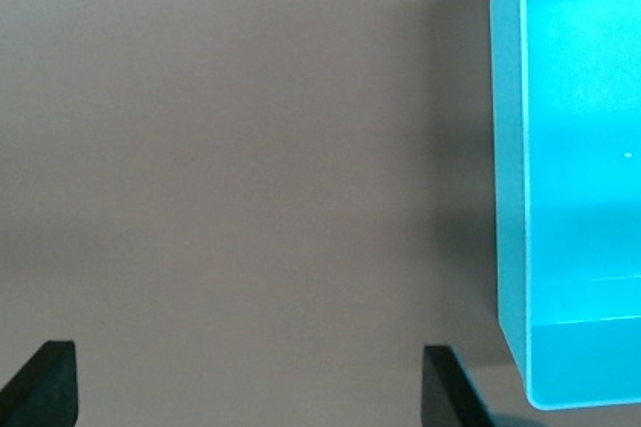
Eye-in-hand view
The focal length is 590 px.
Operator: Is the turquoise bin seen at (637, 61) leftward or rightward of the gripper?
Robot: Right, I think.
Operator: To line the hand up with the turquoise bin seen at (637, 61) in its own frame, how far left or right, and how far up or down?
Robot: It's 29.6 centimetres right and 8.8 centimetres up.
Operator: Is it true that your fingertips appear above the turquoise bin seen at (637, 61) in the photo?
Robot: No.
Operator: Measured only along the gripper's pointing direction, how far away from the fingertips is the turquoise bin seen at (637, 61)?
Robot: It's 32.7 centimetres.
